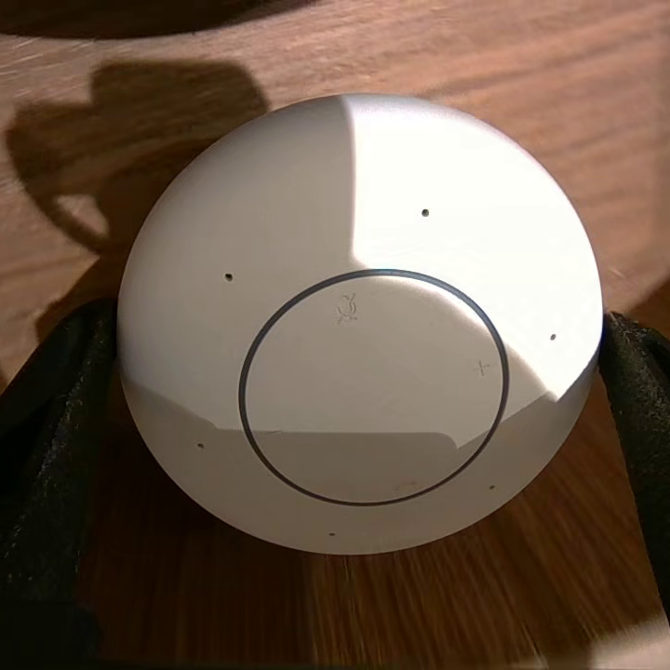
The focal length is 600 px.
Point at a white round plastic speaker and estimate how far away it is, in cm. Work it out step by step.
Pixel: (358, 328)
Opposite edges: (118, 324), (600, 324)
Size in pixels = 600 - 118 = 482 px
True size ≈ 9.4 cm
Depth = focal length * true size / size in pixels = 600 * 9.4 / 482 = 11.7 cm
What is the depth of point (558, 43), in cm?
16.0
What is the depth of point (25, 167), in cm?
15.5
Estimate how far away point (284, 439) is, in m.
0.116
